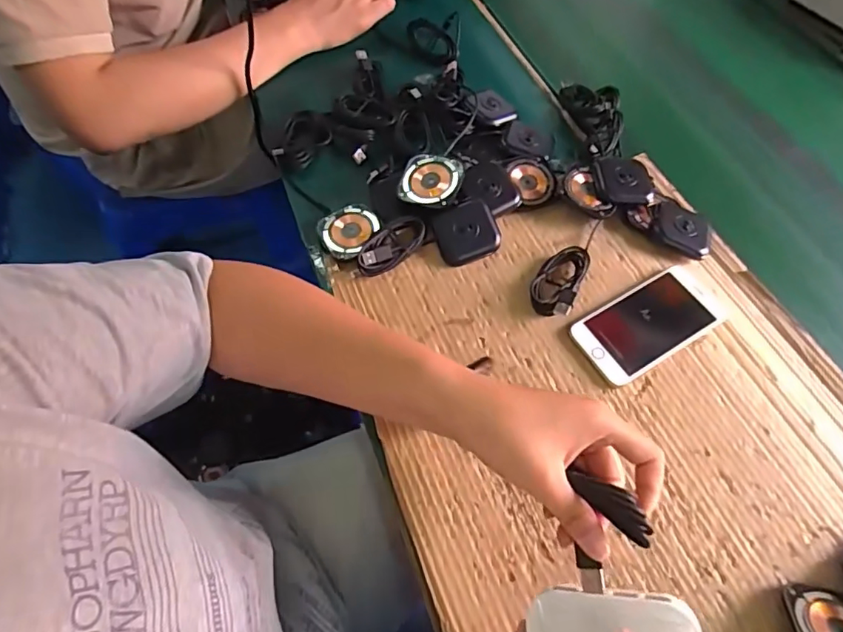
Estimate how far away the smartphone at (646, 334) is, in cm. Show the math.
Opposite edges: (588, 361), (703, 289)
Actual size across the view ≈ 12.1 cm
Apparent size = √((703 − 588)² + (361 − 289)²) = 136 px
Focal length ≈ 530 px
Depth = focal length × actual size ÷ apparent size = 530 × 12.1 ÷ 136 = 47.2 cm
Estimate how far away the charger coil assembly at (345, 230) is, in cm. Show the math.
Opposite edges: (367, 209), (328, 253)
Actual size across the view ≈ 5.8 cm
Apparent size = √((367 − 328)² + (253 − 209)²) = 59 px
Depth = focal length × actual size ÷ apparent size = 530 × 5.8 ÷ 59 = 52.1 cm
